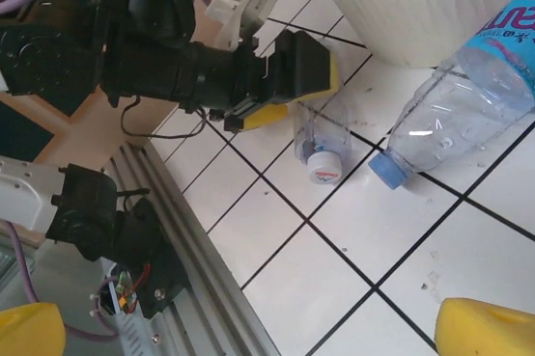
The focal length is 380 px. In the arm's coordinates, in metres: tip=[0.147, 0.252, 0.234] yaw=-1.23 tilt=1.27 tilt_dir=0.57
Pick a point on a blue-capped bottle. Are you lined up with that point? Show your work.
Blue-capped bottle: at (458, 99)
Spot straight below the gripper: below the picture
Gap right in the picture: about 0.080 m
Gap up in the picture: about 0.189 m
Picture right, in the arm's axes = (cos(yaw), sin(yaw)) = (cos(-1.23), sin(-1.23)) = (0.334, -0.942)
Picture up, in the arm's axes = (-sin(yaw), cos(yaw)) = (0.942, 0.334)
Move = gap right * picture right + gap up * picture up = 0.080 * (0.334, -0.942) + 0.189 * (0.942, 0.334) = (0.205, -0.012) m
Goal = tip + move = (0.147, 0.252) + (0.205, -0.012) = (0.352, 0.240) m
Distance to move = sqrt(0.205^2 + (-0.012)^2) = 0.205 m
Lined up (within 0.02 m)? 0.205 >= 0.02, so no
